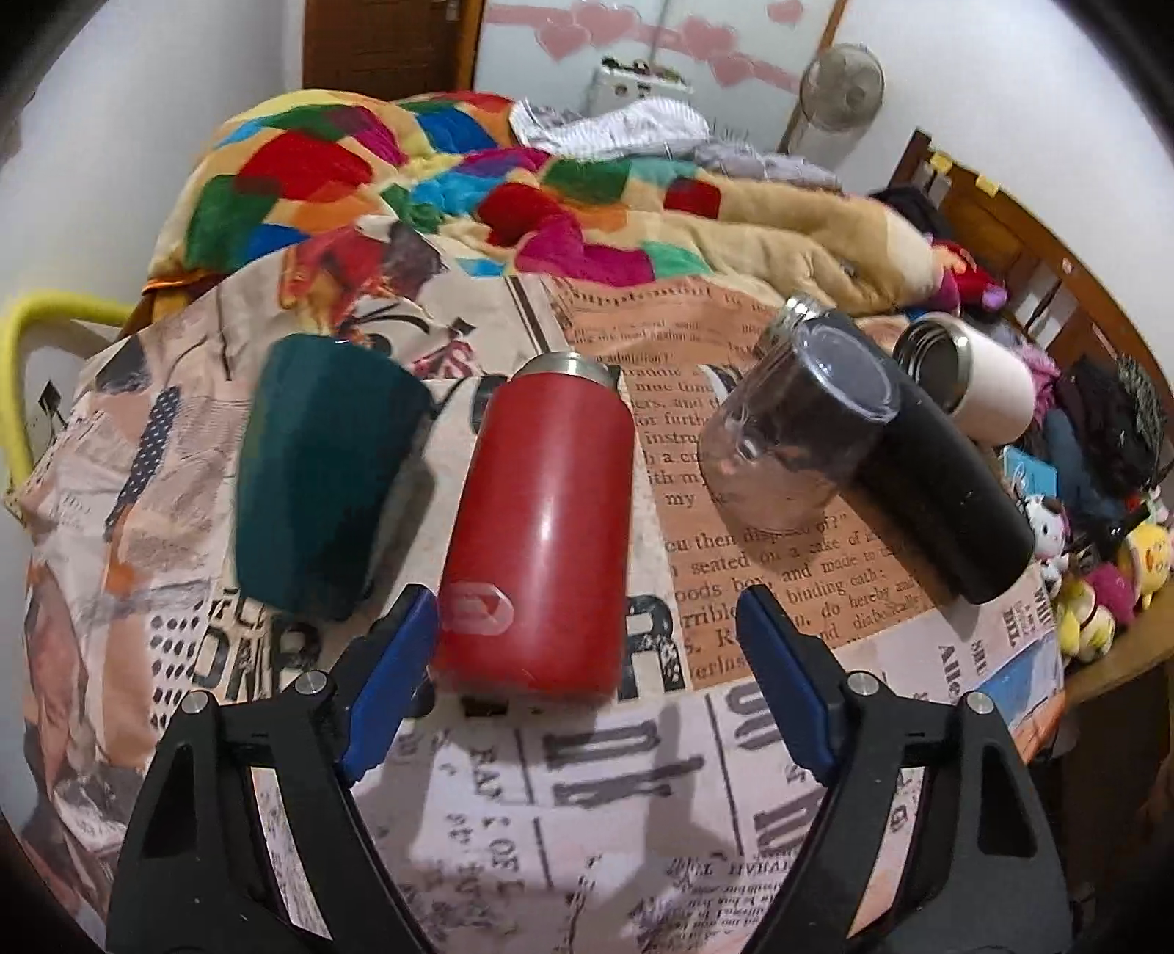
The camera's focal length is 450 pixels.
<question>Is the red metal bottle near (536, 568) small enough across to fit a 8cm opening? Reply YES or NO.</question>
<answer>YES</answer>
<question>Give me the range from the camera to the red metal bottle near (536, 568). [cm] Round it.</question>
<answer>roughly 12cm</answer>
